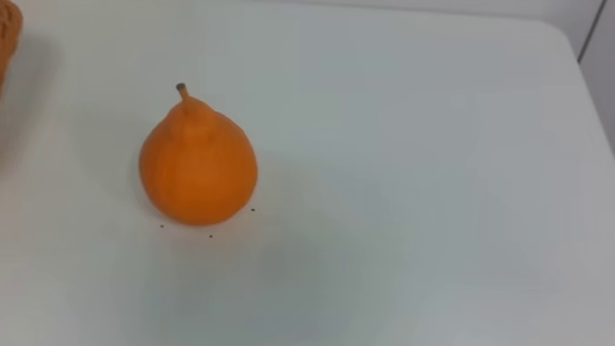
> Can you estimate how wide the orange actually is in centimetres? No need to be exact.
8 cm.
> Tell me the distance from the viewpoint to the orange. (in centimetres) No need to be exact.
45 cm.
